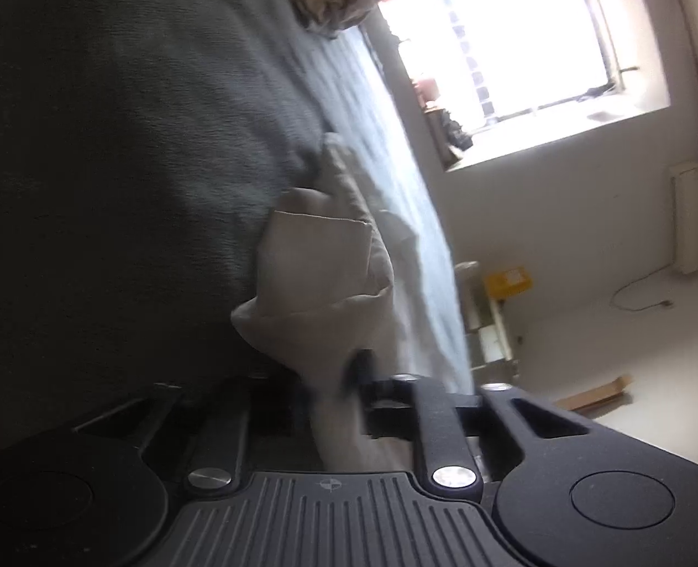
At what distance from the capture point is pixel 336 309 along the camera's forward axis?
14.4 centimetres

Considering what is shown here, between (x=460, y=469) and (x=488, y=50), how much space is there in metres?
3.06

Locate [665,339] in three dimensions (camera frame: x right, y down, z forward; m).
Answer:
(1.941, 0.370, 1.996)

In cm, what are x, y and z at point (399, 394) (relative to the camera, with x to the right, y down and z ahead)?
(1.3, 2.9, 10.5)

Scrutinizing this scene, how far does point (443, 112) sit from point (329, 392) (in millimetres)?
2420

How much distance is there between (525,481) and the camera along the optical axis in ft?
0.19

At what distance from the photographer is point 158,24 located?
0.15 m

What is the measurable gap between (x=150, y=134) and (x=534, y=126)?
9.097 ft

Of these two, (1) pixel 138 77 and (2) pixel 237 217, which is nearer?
(1) pixel 138 77

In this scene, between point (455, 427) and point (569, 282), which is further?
point (569, 282)

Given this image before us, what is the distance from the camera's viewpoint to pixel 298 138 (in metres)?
0.30

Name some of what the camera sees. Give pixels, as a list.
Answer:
- bright window (524, 14)

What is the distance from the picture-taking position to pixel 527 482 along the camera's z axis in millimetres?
59

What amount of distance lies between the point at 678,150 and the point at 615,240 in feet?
2.56

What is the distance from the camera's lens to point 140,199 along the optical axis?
0.12 m

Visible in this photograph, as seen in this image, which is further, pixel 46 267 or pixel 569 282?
pixel 569 282

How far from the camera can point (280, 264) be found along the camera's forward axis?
14.6cm

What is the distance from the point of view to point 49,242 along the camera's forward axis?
0.09 metres
